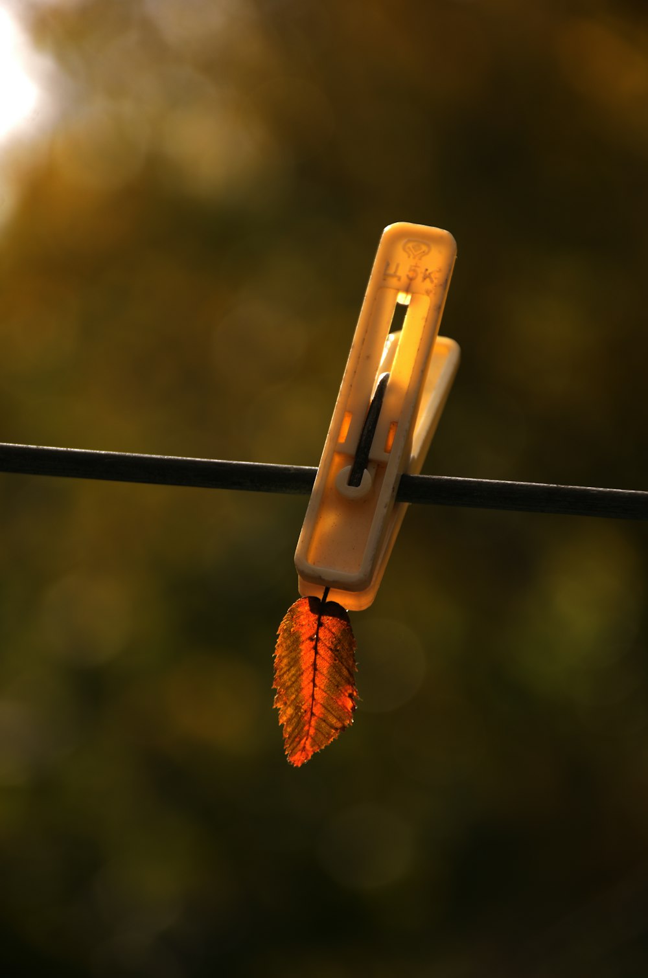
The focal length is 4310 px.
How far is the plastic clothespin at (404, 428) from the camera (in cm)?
85.3
